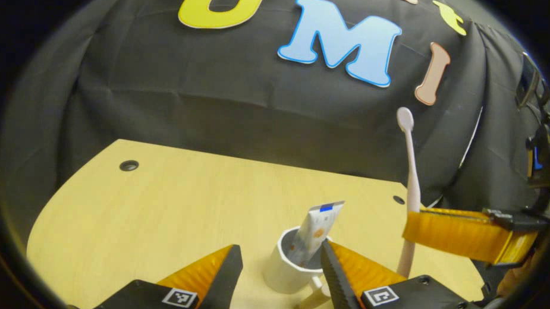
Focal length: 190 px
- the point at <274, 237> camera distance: 345 millimetres
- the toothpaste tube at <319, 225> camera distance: 190 millimetres
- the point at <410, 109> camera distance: 603 millimetres
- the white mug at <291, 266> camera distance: 193 millimetres
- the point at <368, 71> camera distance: 541 millimetres
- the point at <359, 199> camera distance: 563 millimetres
